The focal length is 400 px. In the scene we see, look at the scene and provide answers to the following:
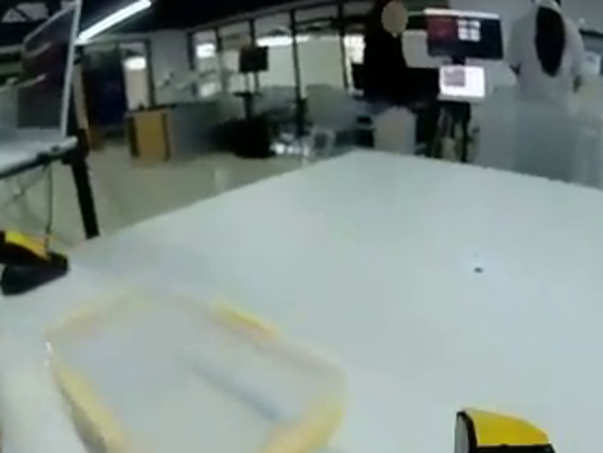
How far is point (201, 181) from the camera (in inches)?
146.86

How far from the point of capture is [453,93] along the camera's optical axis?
2.864m

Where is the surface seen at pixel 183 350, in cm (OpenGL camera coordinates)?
(-9.7, -10.5, -31.4)

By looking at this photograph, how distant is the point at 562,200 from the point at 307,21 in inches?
193.39

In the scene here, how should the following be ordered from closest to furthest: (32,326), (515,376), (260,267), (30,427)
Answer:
(30,427) → (515,376) → (32,326) → (260,267)

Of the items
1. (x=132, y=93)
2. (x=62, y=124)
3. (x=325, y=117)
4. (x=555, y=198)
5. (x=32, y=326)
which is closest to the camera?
(x=32, y=326)

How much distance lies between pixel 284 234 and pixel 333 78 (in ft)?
15.723

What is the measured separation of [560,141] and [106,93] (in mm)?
5067

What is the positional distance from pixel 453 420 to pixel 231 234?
407 millimetres

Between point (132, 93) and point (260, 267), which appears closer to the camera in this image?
point (260, 267)

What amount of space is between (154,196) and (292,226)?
3002mm

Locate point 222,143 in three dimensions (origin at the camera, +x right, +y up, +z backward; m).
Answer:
(-0.982, 1.055, -4.919)

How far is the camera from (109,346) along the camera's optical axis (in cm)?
31.2

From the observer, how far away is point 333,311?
375mm

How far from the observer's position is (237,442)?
22.6 centimetres

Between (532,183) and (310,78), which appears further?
(310,78)

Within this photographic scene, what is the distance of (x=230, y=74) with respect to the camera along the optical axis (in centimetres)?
491.0

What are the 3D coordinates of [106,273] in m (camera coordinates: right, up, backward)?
(-0.239, -0.059, -0.447)

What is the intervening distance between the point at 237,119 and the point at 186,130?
682 mm

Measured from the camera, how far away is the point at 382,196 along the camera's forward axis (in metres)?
0.731

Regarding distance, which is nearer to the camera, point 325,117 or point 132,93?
point 325,117

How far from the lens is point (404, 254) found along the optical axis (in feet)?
1.608

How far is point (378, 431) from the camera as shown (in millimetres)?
235
